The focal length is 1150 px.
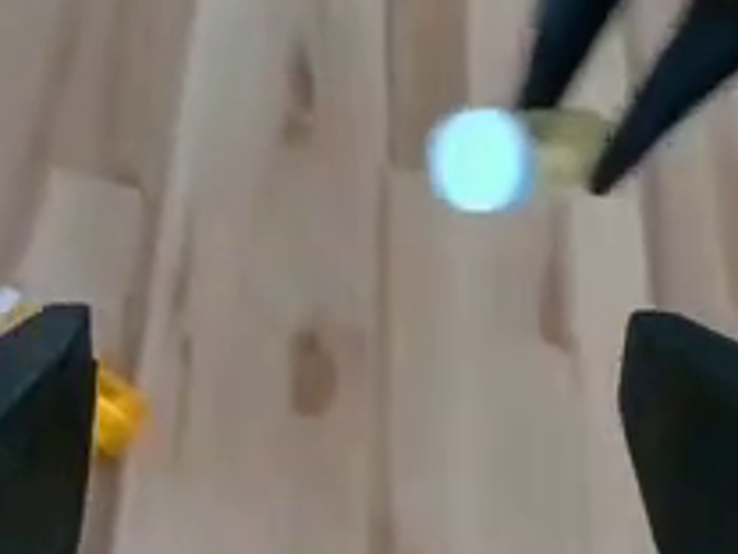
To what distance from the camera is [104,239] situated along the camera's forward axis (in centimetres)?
41.3

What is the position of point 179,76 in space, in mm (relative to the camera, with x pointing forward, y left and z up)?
(457, 77, 81)

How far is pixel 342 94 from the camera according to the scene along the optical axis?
1.609ft

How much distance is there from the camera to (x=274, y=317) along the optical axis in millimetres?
431

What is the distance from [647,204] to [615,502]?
0.147 metres

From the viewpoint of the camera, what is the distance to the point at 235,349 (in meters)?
0.417

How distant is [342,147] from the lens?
0.478m

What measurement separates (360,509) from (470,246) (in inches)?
4.97

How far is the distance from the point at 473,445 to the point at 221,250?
120mm

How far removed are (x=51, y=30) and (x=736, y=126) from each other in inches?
13.69

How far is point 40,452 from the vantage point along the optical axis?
0.279 feet

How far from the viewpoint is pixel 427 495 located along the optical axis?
429mm

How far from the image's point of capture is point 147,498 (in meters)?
0.381

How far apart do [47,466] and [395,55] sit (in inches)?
17.40

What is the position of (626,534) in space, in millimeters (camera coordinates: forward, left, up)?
(460, -97, -97)

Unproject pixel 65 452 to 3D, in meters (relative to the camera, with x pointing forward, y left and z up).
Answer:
(0.093, 0.025, -0.014)

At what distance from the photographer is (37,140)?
0.417 m
